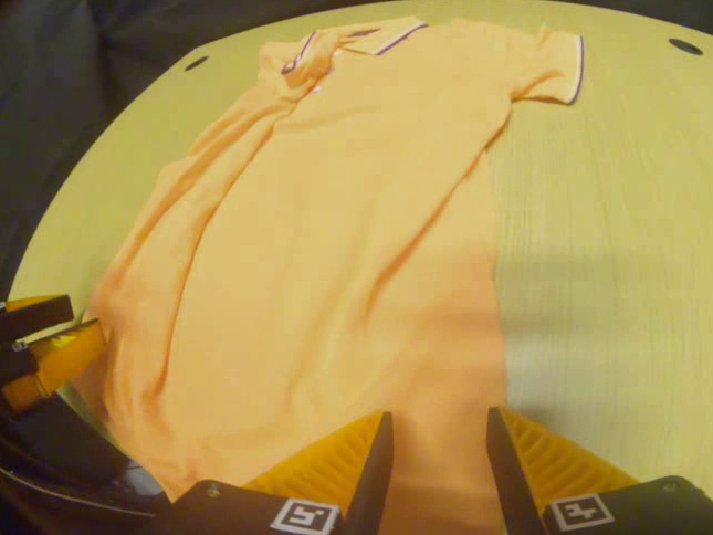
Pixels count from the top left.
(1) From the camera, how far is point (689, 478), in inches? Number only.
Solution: 3.2
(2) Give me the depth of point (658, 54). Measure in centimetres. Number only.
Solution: 22.3
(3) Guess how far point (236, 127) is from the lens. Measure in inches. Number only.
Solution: 11.1
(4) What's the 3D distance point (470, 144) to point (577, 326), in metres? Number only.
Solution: 0.145
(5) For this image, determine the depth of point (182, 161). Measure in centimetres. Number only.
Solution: 28.0
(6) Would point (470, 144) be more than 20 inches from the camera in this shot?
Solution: no
